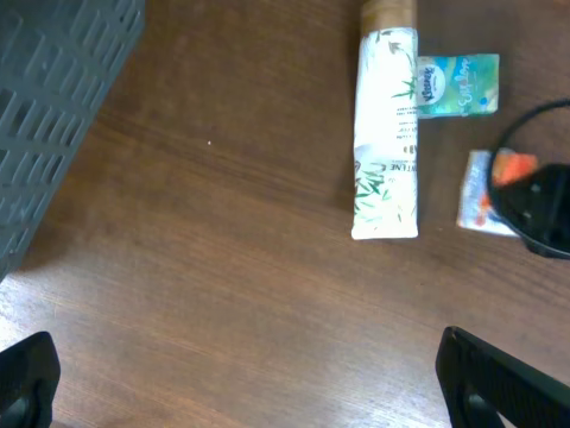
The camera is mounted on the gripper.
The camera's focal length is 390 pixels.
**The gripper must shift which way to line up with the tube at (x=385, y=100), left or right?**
right

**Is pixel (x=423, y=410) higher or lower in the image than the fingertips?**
lower

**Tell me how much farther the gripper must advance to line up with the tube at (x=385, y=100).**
roughly 27.1 centimeters

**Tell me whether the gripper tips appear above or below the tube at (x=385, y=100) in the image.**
below

